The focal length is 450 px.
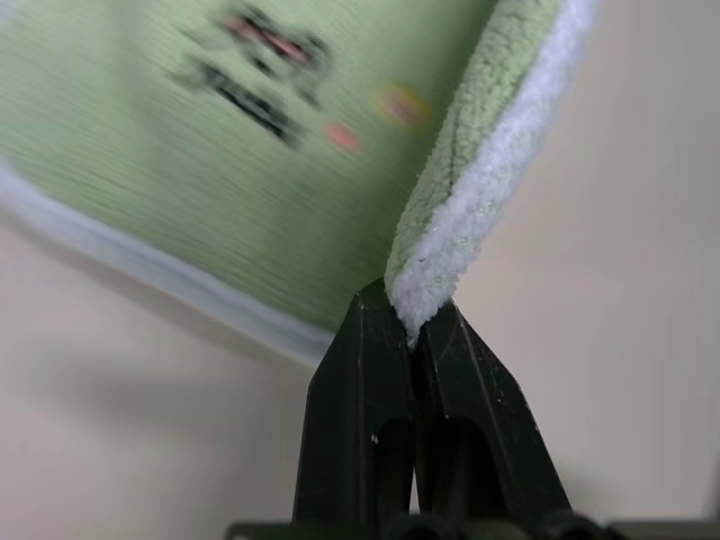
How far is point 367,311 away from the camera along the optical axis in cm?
7.4

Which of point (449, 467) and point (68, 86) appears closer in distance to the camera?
point (449, 467)

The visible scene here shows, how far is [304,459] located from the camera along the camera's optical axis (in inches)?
2.32

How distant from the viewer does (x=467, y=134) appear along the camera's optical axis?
0.230ft

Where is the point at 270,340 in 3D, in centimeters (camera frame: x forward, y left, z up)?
(11.3, 2.2, -1.7)

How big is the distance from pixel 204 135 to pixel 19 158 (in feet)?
0.171

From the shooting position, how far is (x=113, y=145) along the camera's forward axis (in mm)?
120

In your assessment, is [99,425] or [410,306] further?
[99,425]

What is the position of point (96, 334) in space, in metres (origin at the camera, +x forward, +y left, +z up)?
(0.119, 0.070, -0.017)

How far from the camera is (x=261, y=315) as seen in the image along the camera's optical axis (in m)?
0.113

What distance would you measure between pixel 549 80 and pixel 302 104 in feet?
0.240

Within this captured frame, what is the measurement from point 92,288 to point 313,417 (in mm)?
88

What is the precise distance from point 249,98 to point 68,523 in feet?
0.388

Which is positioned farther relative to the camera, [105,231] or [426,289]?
[105,231]

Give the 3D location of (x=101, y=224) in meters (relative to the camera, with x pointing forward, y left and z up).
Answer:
(0.119, 0.069, 0.013)

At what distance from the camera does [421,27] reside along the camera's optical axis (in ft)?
0.445

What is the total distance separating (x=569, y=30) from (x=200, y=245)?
93mm

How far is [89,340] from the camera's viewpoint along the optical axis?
0.389 ft

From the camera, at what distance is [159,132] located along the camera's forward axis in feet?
0.394

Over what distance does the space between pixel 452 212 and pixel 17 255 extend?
0.120m

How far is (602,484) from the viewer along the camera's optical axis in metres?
0.111
